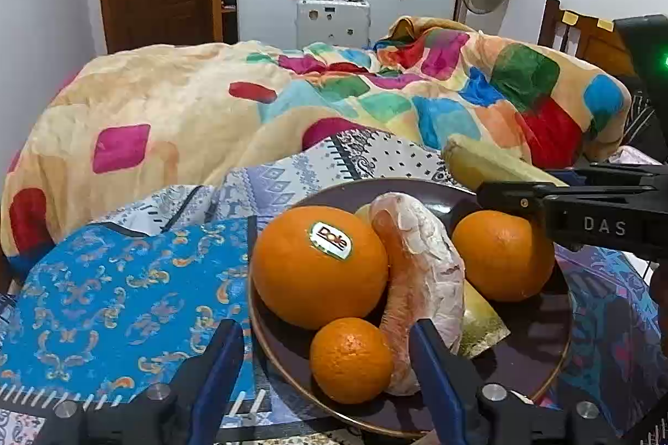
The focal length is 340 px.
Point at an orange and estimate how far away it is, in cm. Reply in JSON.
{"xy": [319, 263], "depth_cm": 13.8}
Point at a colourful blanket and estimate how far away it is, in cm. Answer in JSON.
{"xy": [145, 120], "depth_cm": 43.1}
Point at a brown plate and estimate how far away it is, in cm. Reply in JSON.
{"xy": [525, 362], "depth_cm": 14.7}
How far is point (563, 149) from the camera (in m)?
0.48
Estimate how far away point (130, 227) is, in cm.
29.8
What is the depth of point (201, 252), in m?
0.22
